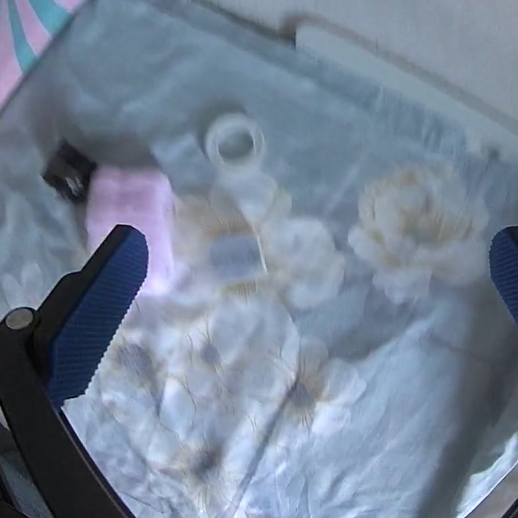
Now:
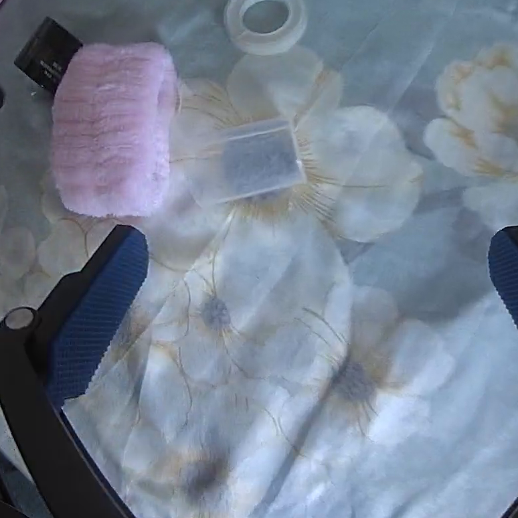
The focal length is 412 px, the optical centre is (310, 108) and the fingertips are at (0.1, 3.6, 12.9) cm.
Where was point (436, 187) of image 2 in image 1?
[354, 273]
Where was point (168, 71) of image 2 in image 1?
[169, 193]
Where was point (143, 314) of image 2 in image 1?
[161, 357]
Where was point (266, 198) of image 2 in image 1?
[240, 282]
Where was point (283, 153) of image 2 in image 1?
[251, 251]
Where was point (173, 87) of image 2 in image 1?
[172, 203]
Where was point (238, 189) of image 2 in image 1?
[221, 274]
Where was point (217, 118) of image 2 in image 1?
[204, 224]
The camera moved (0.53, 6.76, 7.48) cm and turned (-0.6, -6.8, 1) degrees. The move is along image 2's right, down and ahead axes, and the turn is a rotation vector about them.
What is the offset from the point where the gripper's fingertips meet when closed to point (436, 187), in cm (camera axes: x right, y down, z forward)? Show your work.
In image 1: (354, 273)
Lens distortion: too large to triangulate
Depth ≈ 16.3 cm
Right of the camera ≈ 5.2 cm
Down from the camera ≈ 3.3 cm
Offset = (right, down, depth) - fingertips = (5.2, 3.3, 16.3) - (0.1, 3.6, 12.9) = (5.1, -0.3, 3.4) cm
Between the fingers? no
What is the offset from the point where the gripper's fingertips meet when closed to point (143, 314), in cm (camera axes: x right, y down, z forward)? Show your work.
In image 1: (161, 357)
Lens distortion: too large to triangulate
Depth ≈ 14.7 cm
Right of the camera ≈ -7.0 cm
Down from the camera ≈ 8.7 cm
Offset = (right, down, depth) - fingertips = (-7.0, 8.7, 14.7) - (0.1, 3.6, 12.9) = (-7.1, 5.1, 1.8) cm
Between the fingers? no
